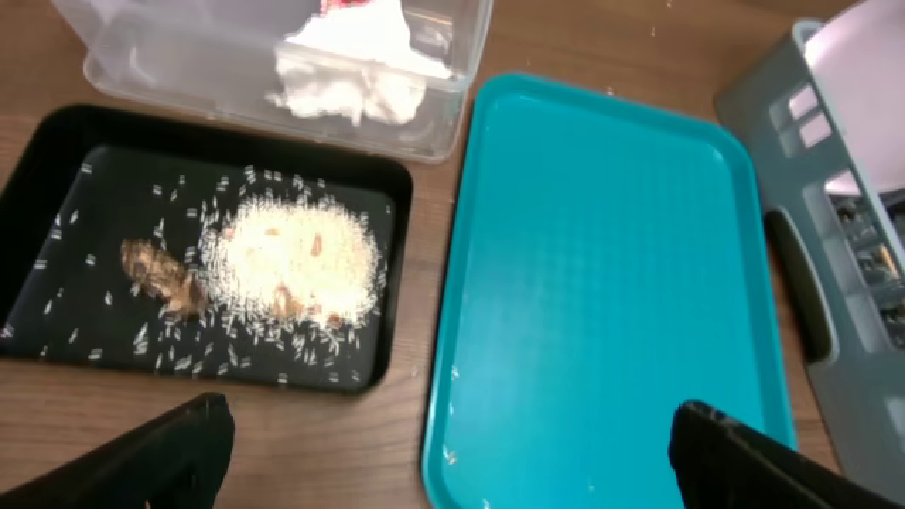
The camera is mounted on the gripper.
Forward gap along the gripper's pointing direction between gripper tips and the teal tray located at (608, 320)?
Roughly 26.0 cm
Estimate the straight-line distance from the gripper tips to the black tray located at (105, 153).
Roughly 39.8 cm
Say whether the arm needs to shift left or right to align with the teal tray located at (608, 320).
Right
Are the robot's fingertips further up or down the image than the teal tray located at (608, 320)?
Down
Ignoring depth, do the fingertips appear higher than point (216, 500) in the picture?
Yes
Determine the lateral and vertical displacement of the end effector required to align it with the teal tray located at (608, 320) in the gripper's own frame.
13.3 cm right; 15.2 cm down
